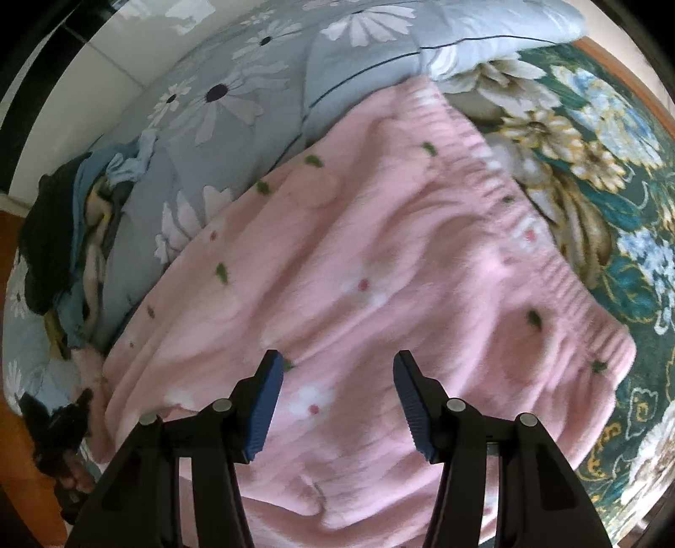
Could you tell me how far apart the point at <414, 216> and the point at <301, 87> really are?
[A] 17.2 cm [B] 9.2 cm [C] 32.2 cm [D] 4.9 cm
A
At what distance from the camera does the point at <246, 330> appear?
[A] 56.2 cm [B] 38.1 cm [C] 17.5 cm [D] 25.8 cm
C
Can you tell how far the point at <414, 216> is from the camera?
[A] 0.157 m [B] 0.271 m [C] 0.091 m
A
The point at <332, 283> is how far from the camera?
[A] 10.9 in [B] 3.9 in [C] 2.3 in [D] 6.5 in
D
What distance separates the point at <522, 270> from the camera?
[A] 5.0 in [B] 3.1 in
A
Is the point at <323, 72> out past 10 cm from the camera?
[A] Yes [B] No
A
